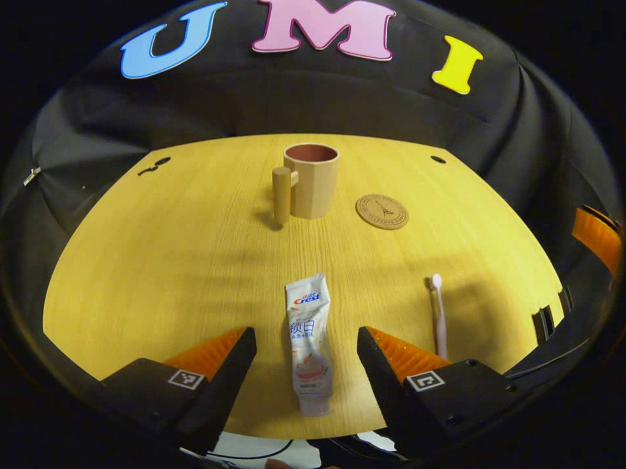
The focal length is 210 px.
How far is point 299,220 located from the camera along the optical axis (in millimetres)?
304

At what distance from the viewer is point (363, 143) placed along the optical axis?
1.795 feet

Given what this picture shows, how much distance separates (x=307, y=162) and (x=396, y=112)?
484 mm

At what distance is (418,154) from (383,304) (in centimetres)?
55.0

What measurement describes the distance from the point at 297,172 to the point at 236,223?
124mm

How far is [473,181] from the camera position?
47.3 cm

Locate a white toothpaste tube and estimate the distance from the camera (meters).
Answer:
(308, 345), 0.145 meters

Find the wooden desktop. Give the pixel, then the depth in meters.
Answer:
(166, 260), 0.235 meters

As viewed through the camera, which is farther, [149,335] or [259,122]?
[259,122]

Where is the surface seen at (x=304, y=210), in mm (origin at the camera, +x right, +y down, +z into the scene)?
(-12, -40, 296)

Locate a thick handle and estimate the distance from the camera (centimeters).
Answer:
(282, 195), 24.1 centimeters

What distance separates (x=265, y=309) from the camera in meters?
0.20

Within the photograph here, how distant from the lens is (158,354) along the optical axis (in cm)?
14.4

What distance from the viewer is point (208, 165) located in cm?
42.3

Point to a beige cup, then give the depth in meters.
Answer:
(311, 179), 0.257 meters

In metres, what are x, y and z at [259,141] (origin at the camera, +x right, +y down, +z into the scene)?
(-0.150, -0.299, 0.523)

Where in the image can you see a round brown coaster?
(383,212)

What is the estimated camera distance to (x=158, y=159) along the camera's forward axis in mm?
469

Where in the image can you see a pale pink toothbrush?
[441, 331]

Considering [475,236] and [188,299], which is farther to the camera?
[475,236]

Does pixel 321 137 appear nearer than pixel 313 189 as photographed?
No

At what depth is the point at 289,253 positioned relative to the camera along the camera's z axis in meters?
0.26

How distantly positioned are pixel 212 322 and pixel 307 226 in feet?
0.63
